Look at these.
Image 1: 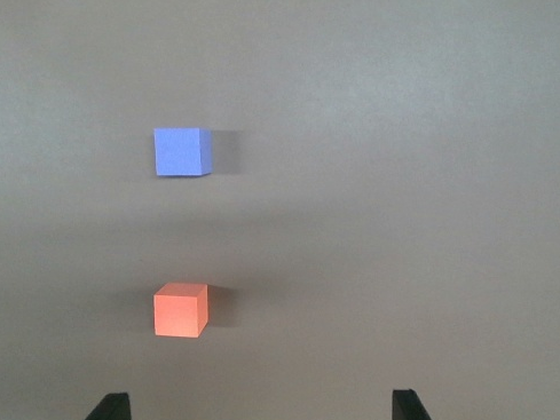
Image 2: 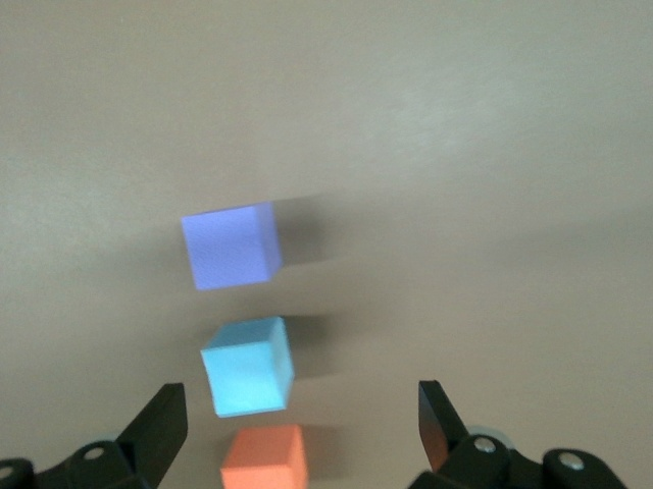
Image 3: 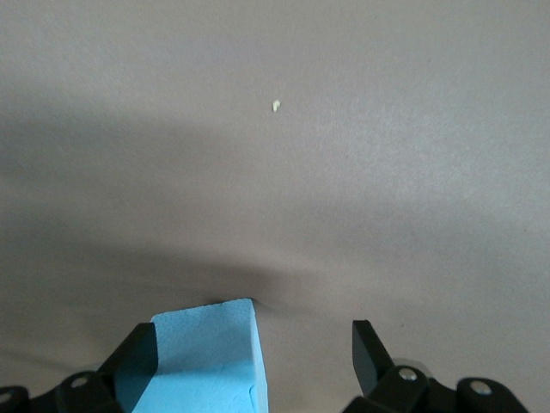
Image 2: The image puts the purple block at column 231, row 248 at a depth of 31 cm.
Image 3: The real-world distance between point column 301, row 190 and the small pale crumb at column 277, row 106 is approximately 5 cm.
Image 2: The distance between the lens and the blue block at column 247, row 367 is 32 cm.
